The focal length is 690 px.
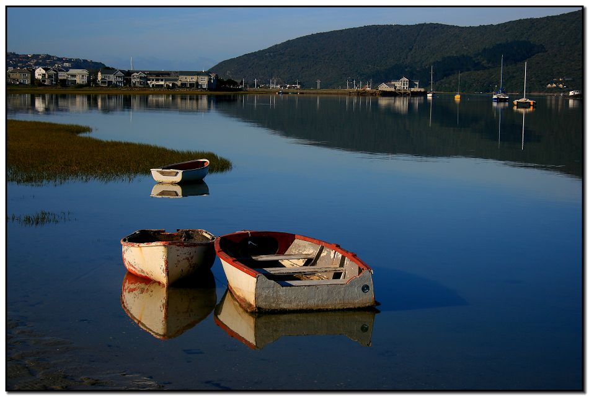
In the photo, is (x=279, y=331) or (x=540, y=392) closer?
(x=540, y=392)

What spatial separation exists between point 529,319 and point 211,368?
6995mm

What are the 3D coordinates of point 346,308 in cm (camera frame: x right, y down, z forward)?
(108, 230, 1441)

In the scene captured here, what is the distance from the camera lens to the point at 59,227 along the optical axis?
22.2 m

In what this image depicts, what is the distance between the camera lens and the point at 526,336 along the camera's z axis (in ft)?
44.7

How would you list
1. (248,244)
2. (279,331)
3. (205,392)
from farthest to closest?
(248,244), (279,331), (205,392)

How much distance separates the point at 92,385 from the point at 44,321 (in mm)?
3486

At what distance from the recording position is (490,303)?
616 inches

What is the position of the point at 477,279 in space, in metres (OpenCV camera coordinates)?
(4.62, 2.04, 17.52)

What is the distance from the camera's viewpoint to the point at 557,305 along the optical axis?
51.2 feet

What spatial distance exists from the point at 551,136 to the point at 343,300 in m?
57.6

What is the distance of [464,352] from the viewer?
502 inches

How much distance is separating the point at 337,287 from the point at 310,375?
2934 mm

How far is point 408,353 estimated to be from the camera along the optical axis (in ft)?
41.5

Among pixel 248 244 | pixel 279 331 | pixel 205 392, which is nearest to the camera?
pixel 205 392

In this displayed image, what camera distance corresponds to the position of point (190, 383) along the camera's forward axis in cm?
1110

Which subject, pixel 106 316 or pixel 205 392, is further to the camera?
pixel 106 316

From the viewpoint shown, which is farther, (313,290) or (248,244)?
(248,244)

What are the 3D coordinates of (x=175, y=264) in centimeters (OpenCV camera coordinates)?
(-274, 151, 1594)

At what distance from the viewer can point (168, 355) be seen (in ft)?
40.6

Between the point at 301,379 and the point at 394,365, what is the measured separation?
70.9 inches

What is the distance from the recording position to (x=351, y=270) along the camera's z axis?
14.9 meters

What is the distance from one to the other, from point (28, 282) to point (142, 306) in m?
3.18
